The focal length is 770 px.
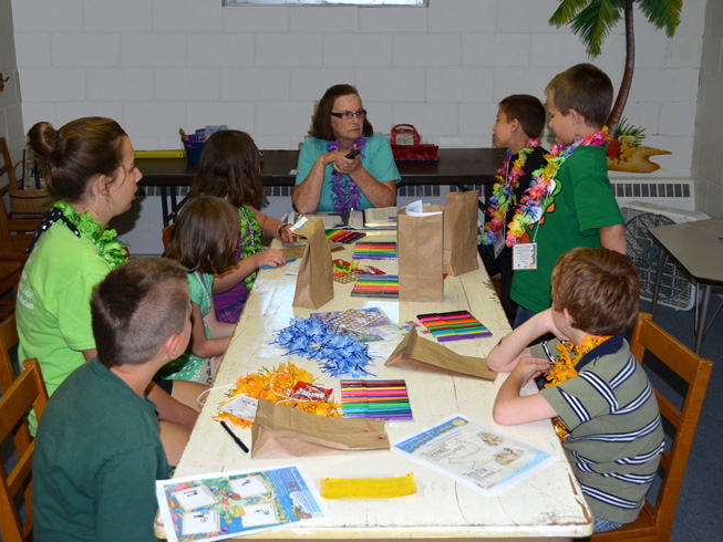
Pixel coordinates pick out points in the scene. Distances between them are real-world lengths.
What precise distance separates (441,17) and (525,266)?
3.09m

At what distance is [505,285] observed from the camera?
11.1ft

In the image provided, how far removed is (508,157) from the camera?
356 centimetres

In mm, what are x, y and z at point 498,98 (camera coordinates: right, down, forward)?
(970, -1217, 5429)

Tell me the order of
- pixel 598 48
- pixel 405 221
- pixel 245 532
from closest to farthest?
pixel 245 532, pixel 405 221, pixel 598 48

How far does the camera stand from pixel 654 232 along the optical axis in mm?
4054

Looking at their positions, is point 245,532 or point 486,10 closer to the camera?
point 245,532

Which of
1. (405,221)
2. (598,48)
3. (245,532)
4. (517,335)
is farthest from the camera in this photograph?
(598,48)

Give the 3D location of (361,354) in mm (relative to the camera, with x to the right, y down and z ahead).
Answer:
(0, 230, 2123)

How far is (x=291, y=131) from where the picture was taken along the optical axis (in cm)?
551

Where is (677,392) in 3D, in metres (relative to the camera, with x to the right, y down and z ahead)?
(1.52, 0.58, 3.68)

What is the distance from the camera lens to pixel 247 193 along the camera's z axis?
124 inches

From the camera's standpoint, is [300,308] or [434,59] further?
[434,59]

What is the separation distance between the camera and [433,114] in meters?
5.47

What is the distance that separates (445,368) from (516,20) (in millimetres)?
3915

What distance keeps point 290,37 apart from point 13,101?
1939mm

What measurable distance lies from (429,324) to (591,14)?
11.5ft

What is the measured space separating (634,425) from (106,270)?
4.71 ft

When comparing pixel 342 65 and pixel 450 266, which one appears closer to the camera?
pixel 450 266

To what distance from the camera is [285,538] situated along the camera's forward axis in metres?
1.44

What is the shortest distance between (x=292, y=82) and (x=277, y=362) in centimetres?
364

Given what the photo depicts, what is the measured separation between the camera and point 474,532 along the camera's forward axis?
1.43 metres

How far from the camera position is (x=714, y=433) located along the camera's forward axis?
11.0ft
